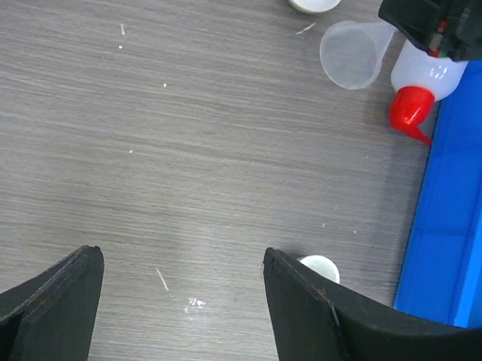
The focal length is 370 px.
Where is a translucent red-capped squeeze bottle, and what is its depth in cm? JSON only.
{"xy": [423, 78], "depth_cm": 34.0}
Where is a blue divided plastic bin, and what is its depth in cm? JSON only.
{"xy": [444, 287], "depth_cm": 31.8}
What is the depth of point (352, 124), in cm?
37.9
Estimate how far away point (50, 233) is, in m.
0.341
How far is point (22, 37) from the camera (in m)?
0.344
